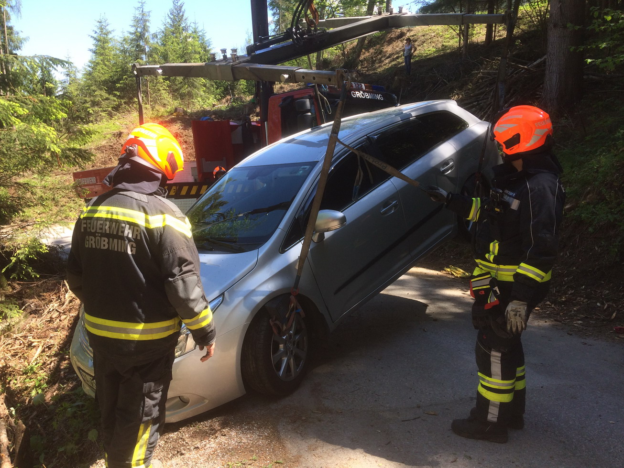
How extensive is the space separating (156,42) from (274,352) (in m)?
47.9

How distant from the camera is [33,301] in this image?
6201mm

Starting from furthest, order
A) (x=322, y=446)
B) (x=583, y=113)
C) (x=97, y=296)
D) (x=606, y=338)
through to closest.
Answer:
(x=583, y=113)
(x=606, y=338)
(x=322, y=446)
(x=97, y=296)

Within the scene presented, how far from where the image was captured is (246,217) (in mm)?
4039

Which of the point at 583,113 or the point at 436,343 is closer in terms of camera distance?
the point at 436,343

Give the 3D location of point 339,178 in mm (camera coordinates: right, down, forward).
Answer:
(236, -484, 4192)

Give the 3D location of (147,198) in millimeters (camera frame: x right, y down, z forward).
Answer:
(-811, -176, 2379)

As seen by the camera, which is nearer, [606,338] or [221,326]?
[221,326]

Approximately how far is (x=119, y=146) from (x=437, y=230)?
78.2 feet

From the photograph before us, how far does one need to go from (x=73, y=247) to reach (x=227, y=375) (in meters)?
1.30

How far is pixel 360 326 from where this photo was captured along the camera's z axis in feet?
15.7

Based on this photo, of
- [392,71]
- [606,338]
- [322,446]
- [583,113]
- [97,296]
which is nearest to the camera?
[97,296]

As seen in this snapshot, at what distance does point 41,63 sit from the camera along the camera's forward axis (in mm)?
6545

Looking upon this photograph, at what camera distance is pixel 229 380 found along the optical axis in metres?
3.26

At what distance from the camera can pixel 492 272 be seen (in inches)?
116

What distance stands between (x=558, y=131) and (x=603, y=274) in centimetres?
398

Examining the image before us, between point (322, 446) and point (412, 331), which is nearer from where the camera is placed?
point (322, 446)

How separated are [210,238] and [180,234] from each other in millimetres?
1617

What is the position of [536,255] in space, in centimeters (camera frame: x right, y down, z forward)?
(119, 12, 256)

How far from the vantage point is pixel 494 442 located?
2.92m

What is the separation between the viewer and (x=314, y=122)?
7.73m

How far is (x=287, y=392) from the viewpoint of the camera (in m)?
3.54

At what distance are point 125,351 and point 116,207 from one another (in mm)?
708
